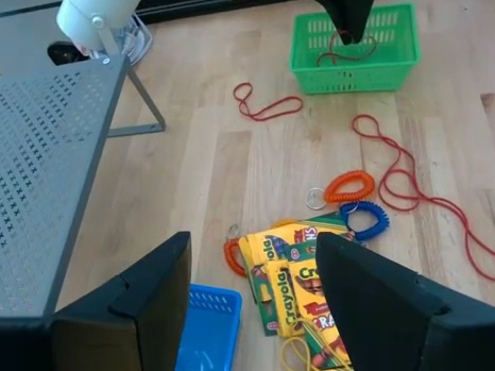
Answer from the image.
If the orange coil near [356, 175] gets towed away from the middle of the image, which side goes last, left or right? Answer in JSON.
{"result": "left"}
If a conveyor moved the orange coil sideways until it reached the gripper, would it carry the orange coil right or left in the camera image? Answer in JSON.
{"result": "left"}
